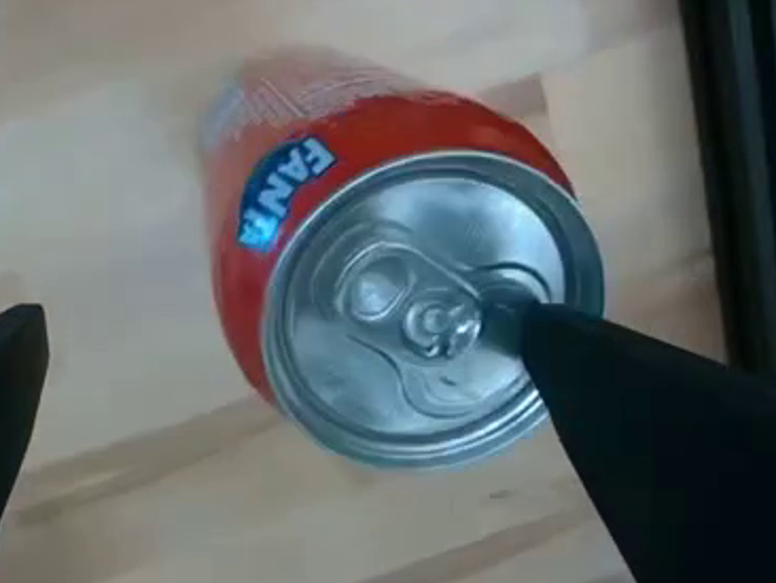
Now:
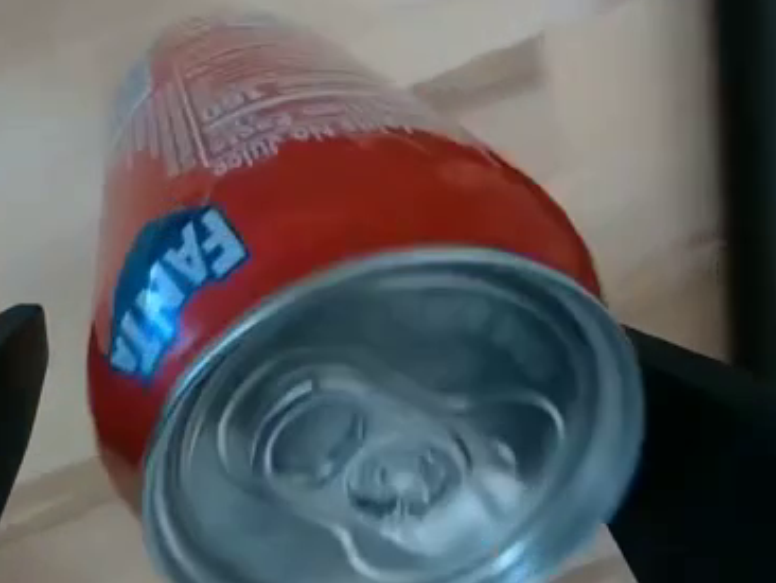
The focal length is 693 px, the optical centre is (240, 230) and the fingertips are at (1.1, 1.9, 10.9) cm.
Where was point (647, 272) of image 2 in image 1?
[652, 283]
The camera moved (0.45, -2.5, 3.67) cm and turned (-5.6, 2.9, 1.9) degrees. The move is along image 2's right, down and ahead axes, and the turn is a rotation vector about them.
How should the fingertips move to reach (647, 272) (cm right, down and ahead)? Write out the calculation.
Same point in image 1: (652, 283)
Lens distortion: small
With the camera's turn undone = (652, 283) rotated by (5.6, -2.9, -1.9) degrees = (606, 202)
Parallax in y = 202 − 272 = -70 px
Pixels from centre = 202 − 230 = -28 px
Depth = (focal length × move down − pixels from centre × move ahead) / parallax = (693 × (-2.5) − (-28) × 3.67) / (-70) = (-1732.5 − (-102.76)) / (-70) = -1629.74 / (-70) = 23.3 cm
Right of the camera ≈ 13.9 cm
Down from the camera ≈ 1.4 cm
Offset = (right, down, depth) − fingertips = (13.9, 1.4, 23.3) − (1.1, 1.9, 10.9) = (12.8, -0.5, 12.4) cm
Would closing now pinch that exact spot? no
